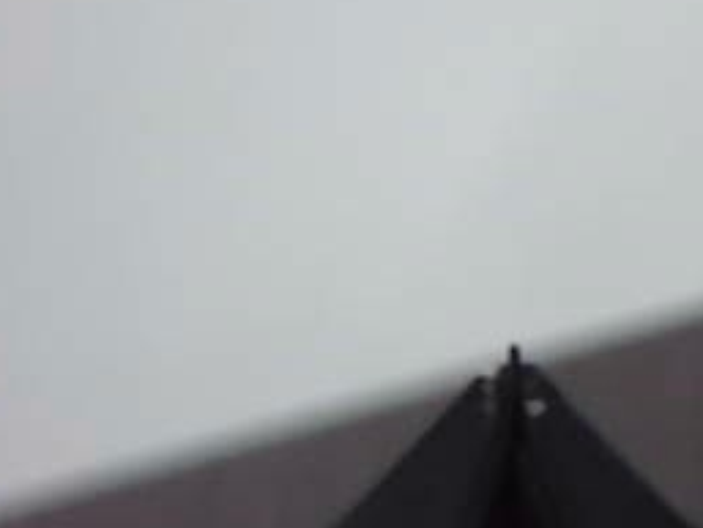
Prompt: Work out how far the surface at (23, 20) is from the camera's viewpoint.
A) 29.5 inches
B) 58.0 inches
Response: A

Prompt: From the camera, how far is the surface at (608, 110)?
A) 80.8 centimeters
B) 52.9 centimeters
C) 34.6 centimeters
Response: A

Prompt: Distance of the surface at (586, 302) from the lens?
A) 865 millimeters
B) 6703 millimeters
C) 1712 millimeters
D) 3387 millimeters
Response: A

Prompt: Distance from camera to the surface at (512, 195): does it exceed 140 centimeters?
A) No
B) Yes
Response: A

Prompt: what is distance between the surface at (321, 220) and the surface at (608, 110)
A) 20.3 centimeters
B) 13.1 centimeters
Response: A

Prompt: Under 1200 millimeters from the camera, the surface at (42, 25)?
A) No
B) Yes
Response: B

